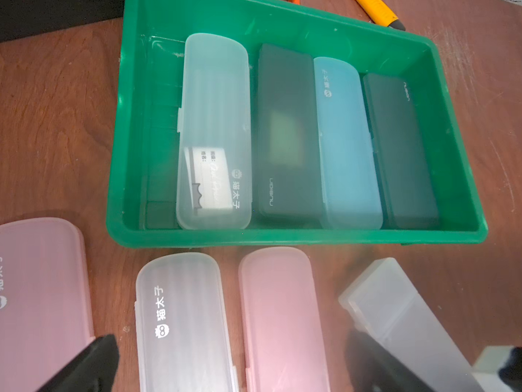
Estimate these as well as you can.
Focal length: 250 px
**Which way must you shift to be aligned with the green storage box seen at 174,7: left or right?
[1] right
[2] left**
2

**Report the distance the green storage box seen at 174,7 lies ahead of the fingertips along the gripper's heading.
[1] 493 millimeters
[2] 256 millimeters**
2

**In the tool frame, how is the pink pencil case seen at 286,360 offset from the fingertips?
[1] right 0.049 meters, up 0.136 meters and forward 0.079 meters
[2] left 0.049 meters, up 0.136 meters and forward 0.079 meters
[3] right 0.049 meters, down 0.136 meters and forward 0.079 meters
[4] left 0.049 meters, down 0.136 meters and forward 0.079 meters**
3

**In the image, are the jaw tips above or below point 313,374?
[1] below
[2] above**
2

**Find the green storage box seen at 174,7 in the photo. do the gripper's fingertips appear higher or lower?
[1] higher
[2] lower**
2

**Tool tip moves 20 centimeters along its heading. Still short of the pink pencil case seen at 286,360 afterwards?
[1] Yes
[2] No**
2

